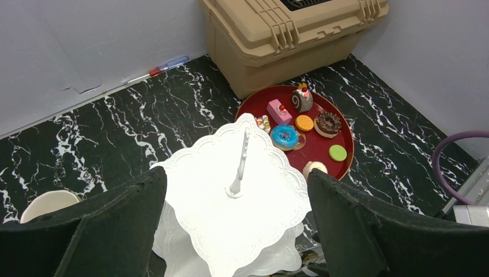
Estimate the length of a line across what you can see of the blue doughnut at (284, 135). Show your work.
Real size ≈ 5.9 cm
Opposite edges: (284, 124), (284, 148)
Size in pixels = 148 − 124 = 24 px
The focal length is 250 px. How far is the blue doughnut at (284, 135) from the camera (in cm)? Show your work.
Depth = focal length × real size ÷ size in pixels = 250 × 5.9 ÷ 24 = 61.5 cm
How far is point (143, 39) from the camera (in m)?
0.611
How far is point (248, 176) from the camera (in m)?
0.300
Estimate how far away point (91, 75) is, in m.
0.600
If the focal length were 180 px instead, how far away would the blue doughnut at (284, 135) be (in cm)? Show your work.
Depth = focal length × real size ÷ size in pixels = 180 × 5.9 ÷ 24 = 44.2 cm
